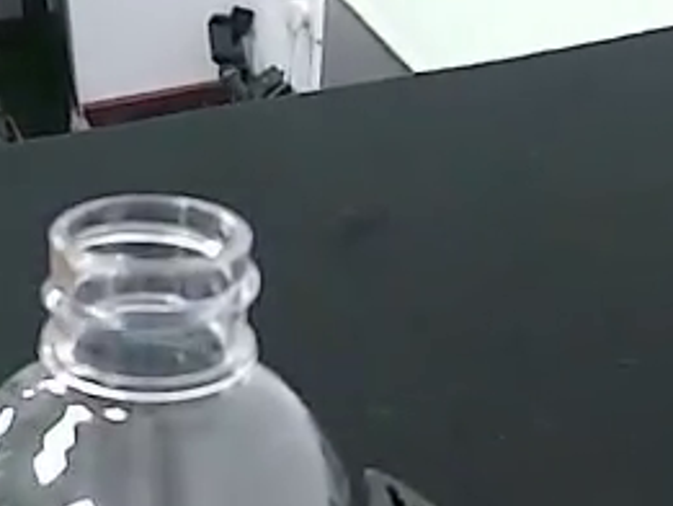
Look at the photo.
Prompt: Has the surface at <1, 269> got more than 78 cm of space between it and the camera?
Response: No.

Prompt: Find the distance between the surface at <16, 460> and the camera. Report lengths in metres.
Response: About 0.111 m.

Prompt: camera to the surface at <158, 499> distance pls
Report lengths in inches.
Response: About 4.2 in.

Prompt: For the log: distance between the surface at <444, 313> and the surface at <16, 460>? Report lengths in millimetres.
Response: About 251 mm.

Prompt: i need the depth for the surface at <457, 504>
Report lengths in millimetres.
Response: About 296 mm.

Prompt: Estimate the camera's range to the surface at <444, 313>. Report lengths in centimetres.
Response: About 35.4 cm.

